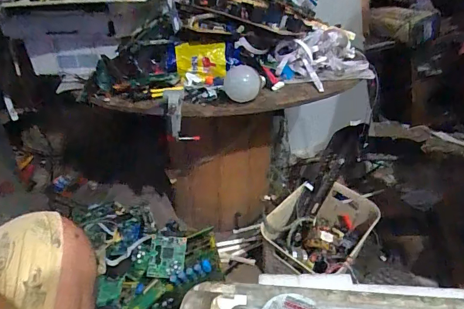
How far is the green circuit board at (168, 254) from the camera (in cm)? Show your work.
Opposite edges: (166, 236), (166, 278)
Real size ≈ 10.0 cm
Apparent size = 278 − 236 = 42 px
Focal length ≈ 370 px
Distance from the camera = focal length × real size ÷ apparent size = 370 × 10.0 ÷ 42 = 88.1 cm
